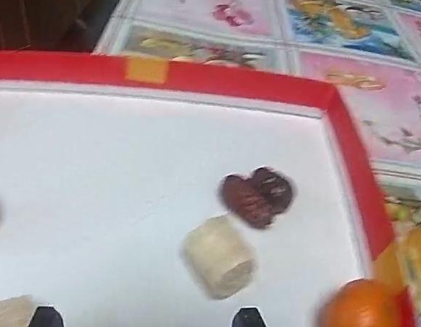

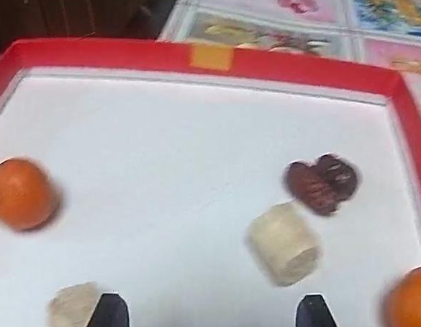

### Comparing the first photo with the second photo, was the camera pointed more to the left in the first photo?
No

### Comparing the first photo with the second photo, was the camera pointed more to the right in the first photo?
Yes

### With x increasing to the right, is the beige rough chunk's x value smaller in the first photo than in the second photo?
Yes

